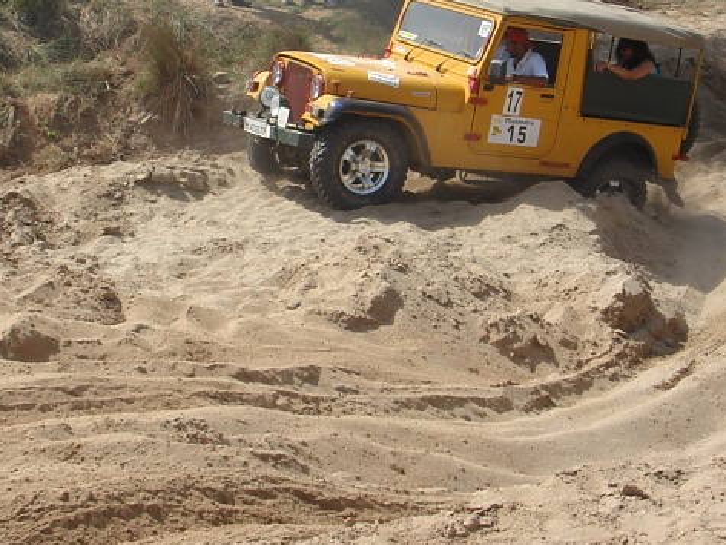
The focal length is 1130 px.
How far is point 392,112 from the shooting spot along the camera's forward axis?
8.50 meters

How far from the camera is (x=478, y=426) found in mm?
6242

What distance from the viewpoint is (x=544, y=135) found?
9023 mm

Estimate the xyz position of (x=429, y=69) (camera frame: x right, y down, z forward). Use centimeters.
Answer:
(53, -162, 900)

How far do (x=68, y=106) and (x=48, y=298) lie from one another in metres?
3.88

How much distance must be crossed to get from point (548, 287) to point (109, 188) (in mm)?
3644

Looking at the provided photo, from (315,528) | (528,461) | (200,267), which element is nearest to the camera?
(315,528)

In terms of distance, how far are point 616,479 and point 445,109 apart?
3868 millimetres

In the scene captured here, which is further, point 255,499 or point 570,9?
point 570,9

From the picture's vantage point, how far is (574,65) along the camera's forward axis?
894 cm

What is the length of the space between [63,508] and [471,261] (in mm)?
3883

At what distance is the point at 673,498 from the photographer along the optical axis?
5207 mm

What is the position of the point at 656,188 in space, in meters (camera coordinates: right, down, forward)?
(2.66, -0.77, 10.33)

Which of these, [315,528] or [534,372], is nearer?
[315,528]

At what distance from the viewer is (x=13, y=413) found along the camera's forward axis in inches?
215

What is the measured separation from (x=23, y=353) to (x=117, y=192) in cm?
307

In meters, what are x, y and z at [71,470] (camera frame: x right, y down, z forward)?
(-1.29, 0.87, 4.99)

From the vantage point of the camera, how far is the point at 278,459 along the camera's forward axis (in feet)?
17.6

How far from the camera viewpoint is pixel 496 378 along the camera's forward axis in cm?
685

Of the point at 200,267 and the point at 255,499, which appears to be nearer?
the point at 255,499

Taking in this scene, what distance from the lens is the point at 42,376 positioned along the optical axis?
19.1ft

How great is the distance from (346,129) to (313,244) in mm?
1088

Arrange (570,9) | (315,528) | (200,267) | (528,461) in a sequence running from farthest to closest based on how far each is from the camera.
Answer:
1. (570,9)
2. (200,267)
3. (528,461)
4. (315,528)
